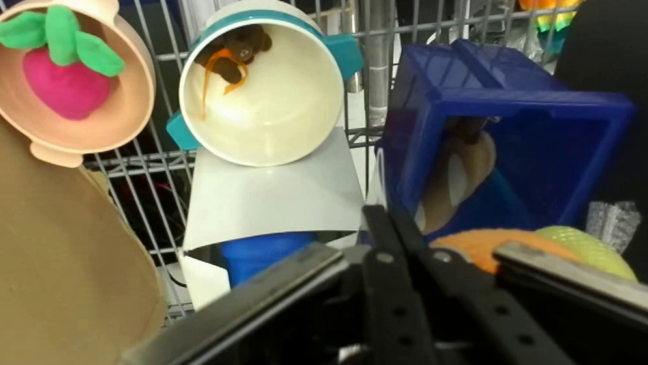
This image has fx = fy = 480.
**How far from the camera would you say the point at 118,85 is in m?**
~0.370 m

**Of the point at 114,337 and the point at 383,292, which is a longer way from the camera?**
the point at 114,337

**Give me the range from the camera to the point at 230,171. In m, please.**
~0.400 m

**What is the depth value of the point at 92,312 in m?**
~0.422 m

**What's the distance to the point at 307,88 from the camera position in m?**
~0.405 m

